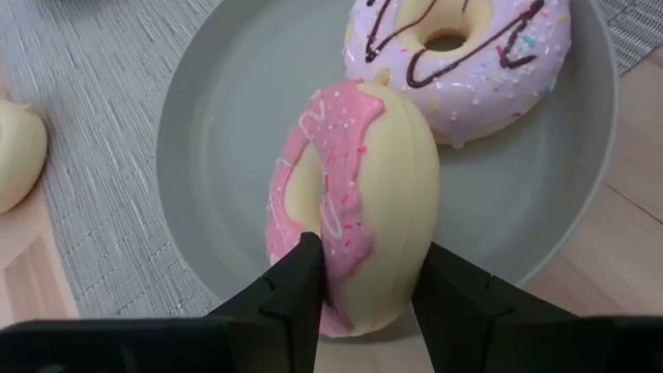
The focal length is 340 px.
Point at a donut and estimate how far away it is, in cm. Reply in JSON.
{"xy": [355, 184], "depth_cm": 8.1}
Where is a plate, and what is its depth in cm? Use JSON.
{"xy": [521, 179], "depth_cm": 12.5}
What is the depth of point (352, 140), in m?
0.085
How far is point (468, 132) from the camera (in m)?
0.121
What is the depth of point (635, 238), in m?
0.114
